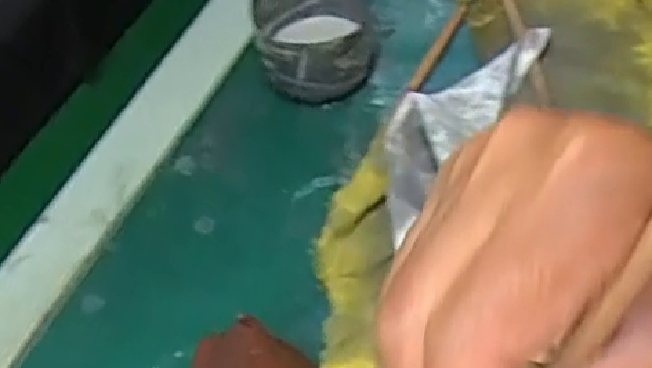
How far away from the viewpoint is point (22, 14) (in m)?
0.515

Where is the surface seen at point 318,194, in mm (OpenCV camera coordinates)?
(-4, 5, 482)

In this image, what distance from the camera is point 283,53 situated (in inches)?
19.45

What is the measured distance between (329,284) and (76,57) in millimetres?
251

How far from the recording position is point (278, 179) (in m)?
0.500

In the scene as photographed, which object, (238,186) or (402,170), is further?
(238,186)

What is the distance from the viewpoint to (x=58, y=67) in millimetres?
565

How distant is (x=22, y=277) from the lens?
47.3 centimetres

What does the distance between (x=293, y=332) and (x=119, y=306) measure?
9.1 cm

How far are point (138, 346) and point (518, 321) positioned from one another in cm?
30.9

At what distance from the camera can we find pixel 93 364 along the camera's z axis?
1.449 ft

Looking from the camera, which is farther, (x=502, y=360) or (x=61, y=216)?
(x=61, y=216)

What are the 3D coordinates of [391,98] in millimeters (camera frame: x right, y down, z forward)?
(38, -49, 520)

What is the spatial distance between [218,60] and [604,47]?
24.9cm

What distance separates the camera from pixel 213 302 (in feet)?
1.485

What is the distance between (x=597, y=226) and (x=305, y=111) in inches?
14.37

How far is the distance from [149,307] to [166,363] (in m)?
0.036

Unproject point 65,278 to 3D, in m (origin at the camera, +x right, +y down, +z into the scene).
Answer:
(-0.135, 0.049, 0.473)

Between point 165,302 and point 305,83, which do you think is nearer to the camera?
point 165,302

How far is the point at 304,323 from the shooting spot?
0.442 meters

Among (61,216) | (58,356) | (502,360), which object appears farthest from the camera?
(61,216)

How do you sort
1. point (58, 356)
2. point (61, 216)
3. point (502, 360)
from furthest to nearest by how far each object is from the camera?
point (61, 216)
point (58, 356)
point (502, 360)

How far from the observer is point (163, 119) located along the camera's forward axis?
543 millimetres
